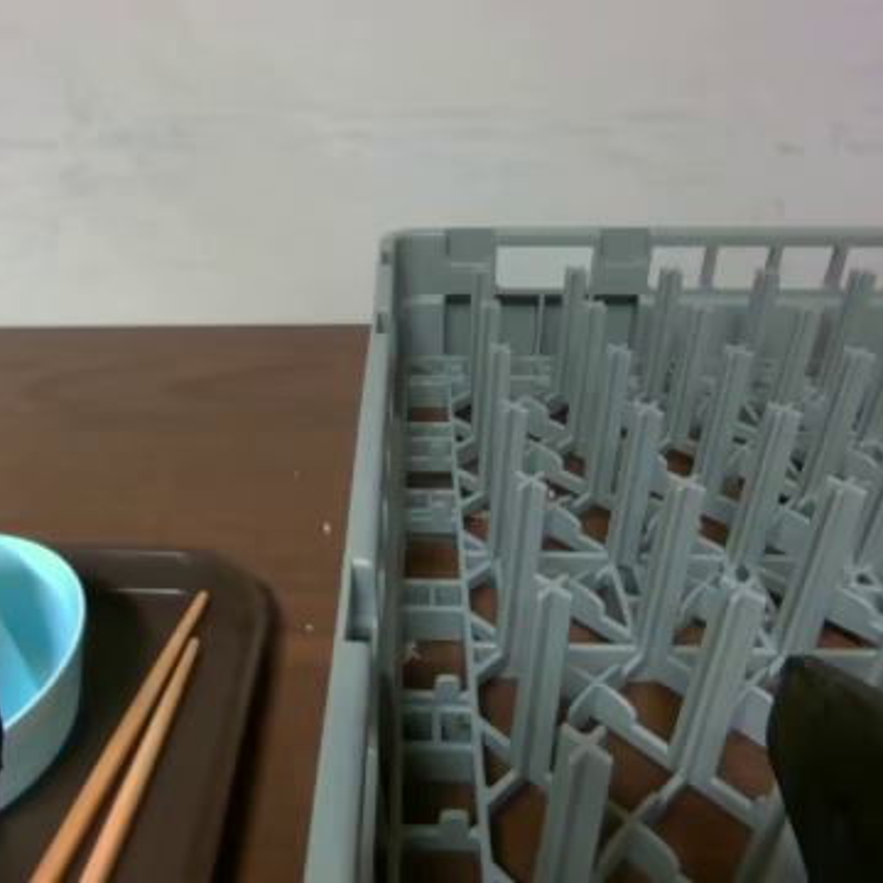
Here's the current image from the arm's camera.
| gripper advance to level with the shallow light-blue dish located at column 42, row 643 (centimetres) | 17.3 |
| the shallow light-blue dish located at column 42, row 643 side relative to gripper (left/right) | left |
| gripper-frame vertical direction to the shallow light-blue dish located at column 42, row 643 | down |
